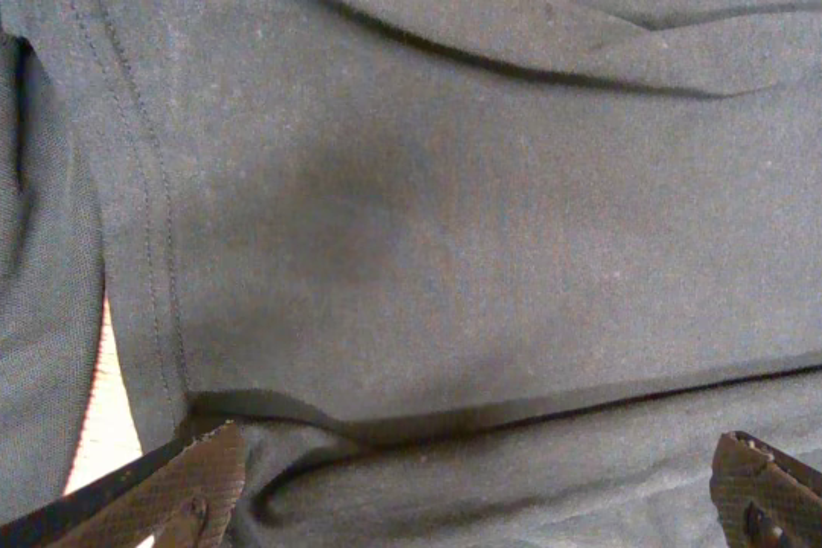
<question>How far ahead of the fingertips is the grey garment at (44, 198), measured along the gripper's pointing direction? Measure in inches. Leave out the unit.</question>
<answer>3.0</answer>
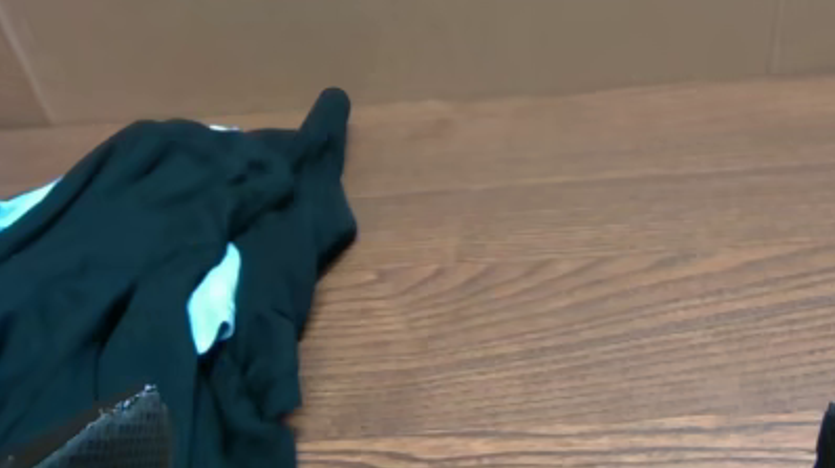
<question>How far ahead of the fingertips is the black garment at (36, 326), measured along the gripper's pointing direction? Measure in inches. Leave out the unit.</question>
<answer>7.2</answer>
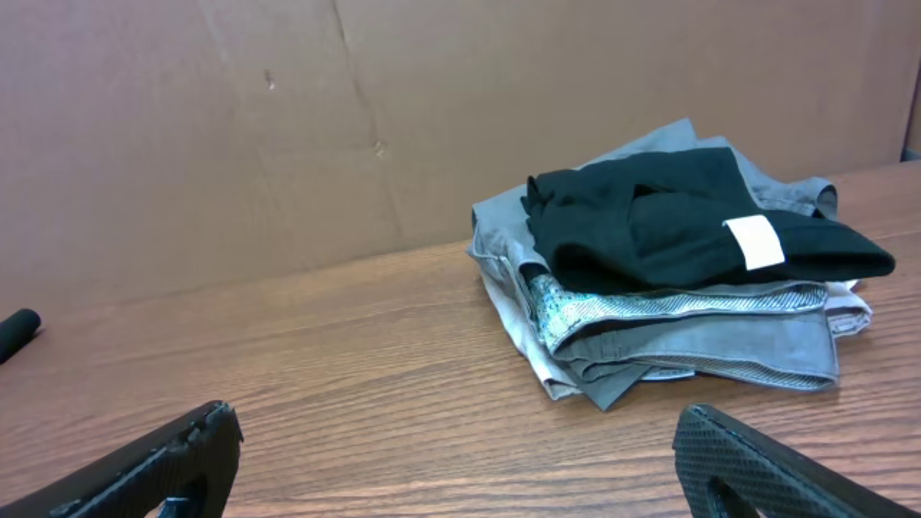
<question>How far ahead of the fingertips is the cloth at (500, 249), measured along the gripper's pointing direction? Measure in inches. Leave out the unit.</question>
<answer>10.8</answer>
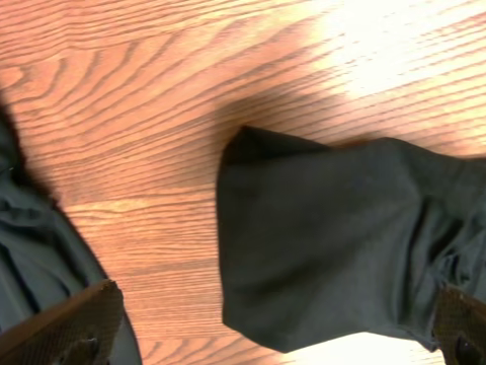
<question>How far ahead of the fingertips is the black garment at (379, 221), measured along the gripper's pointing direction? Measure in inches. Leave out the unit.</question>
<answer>5.6</answer>
